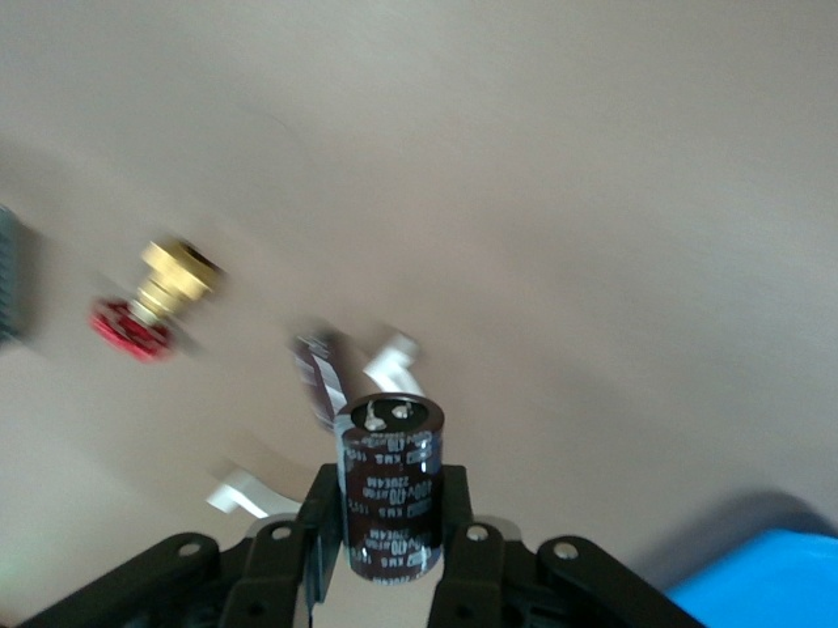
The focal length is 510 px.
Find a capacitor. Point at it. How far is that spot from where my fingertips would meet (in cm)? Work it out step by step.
Where the fingertips would meet: at (391, 511), depth ~ 16.4 cm
Capacitor: at (388, 432), depth ~ 13.9 cm
Ahead = object depth - fingertip depth = 13.9 - 16.4 = -2.5 cm
Right of the fingertips ~ 0.1 cm
Down from the fingertips ~ -3.1 cm
Total distance = sqrt(ahead**2 + right**2 + down**2) = sqrt((-2.5)**2 + 0.1**2 + (-3.1)**2) = 4.0 cm
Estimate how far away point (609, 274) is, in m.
0.294
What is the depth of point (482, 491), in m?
0.363
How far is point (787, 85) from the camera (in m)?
0.248
